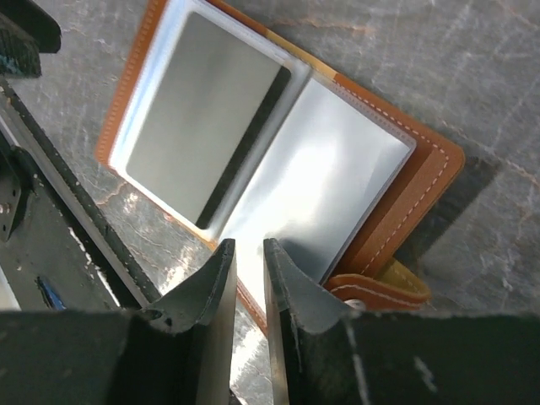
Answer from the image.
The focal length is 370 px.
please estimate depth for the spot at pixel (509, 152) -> approximately 4.6 inches
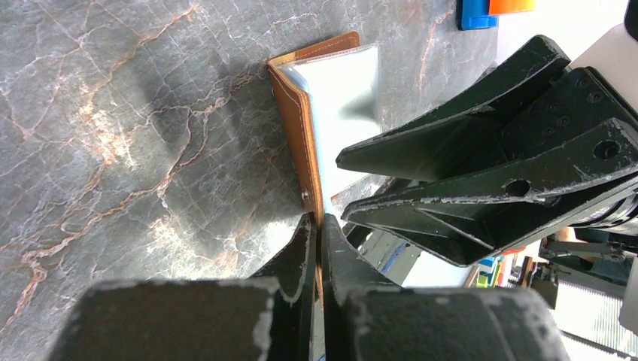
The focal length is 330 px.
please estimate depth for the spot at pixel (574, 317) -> approximately 135.4 inches
